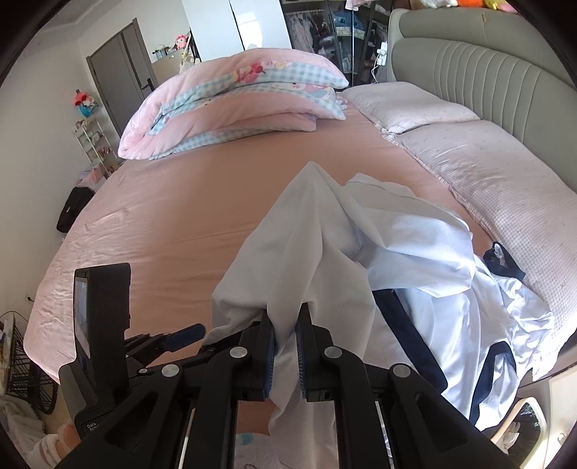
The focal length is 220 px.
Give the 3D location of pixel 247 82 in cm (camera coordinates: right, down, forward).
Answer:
(-14.2, -58.6, 60.8)

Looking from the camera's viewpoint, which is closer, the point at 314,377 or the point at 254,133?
the point at 314,377

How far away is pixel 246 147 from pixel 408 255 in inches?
27.31

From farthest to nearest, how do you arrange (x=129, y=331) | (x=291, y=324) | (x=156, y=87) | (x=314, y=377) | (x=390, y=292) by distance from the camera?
(x=156, y=87), (x=129, y=331), (x=390, y=292), (x=291, y=324), (x=314, y=377)

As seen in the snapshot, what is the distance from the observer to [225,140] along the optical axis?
777 millimetres

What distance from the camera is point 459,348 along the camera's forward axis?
12.6 cm

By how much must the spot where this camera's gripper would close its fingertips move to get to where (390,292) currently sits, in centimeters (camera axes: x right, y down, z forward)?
(7.6, -0.5, 2.3)

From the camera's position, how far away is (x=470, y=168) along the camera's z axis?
33.8cm

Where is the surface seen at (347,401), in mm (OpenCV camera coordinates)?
(17, 44, 53)

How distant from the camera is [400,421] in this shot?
4.6 cm

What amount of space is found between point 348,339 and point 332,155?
52.2cm

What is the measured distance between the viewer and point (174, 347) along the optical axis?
18.6 centimetres

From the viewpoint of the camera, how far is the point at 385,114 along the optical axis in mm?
604

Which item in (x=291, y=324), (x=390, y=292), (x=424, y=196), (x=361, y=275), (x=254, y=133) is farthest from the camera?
(x=254, y=133)

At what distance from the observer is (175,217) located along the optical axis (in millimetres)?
503

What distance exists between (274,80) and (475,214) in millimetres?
707

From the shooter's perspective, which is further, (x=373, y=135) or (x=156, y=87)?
(x=156, y=87)

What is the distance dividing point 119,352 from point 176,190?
2.034ft

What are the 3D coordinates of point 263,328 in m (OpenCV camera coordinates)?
(-0.011, 0.034, 0.093)

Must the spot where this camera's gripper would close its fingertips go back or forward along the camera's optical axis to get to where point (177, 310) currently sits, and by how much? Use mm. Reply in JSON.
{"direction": "forward", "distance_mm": 191}

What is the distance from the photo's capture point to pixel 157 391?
2.06 inches

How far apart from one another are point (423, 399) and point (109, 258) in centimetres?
67.9

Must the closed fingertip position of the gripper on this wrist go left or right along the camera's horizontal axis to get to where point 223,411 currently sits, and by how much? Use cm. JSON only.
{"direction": "left", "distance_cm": 1.9}

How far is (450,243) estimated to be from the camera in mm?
132

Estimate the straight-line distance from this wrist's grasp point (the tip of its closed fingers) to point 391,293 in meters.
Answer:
0.080

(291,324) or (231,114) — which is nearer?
(291,324)

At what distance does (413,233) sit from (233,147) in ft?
2.402
